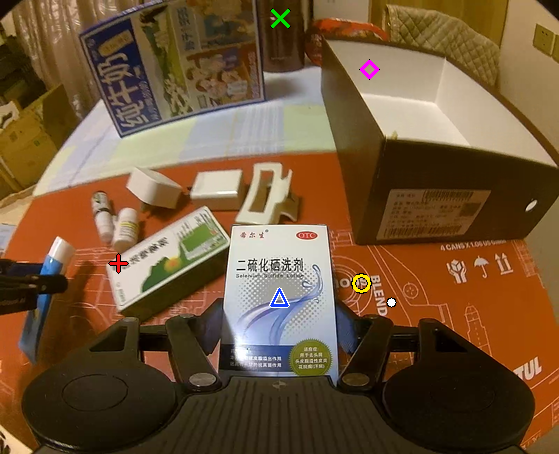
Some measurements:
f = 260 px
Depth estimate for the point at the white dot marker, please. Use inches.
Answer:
8.0 inches
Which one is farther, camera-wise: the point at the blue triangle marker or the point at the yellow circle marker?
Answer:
the point at the yellow circle marker
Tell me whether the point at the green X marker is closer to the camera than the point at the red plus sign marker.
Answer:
no
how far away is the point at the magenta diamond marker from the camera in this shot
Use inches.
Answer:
14.7 inches
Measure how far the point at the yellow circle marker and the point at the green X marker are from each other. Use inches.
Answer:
21.1 inches
